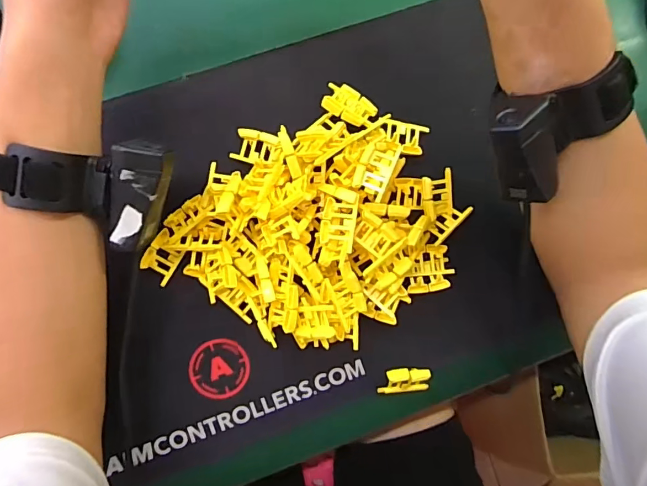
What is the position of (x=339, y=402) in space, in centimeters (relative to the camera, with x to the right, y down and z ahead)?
(1.4, 13.3, 36.8)

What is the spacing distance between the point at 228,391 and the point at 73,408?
112 millimetres

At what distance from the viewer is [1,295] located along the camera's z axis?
0.254 meters

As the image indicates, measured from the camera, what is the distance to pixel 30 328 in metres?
0.259

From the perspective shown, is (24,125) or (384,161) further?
(384,161)

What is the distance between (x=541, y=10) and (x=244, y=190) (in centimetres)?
21.3

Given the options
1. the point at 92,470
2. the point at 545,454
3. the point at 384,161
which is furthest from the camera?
the point at 545,454

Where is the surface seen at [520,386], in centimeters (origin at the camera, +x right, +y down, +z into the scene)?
(32.9, 24.0, 73.9)

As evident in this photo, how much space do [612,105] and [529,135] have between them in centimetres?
5.8

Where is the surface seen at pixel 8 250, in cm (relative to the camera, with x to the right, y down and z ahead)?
(-18.1, 0.4, 25.4)

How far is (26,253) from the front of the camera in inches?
10.02

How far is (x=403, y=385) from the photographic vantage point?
0.370 metres

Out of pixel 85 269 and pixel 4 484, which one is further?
pixel 85 269

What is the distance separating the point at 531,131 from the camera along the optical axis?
0.233 m

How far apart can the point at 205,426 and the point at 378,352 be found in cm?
15.4

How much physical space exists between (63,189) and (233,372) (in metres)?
0.188

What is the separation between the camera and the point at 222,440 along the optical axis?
0.359m

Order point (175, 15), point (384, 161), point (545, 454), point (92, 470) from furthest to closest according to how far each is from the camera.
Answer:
point (545, 454), point (175, 15), point (384, 161), point (92, 470)

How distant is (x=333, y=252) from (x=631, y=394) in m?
0.205

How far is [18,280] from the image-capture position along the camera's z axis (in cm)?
25.4

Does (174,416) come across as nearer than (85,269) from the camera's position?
No

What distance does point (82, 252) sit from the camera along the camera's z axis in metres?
0.282

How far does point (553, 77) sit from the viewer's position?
249mm
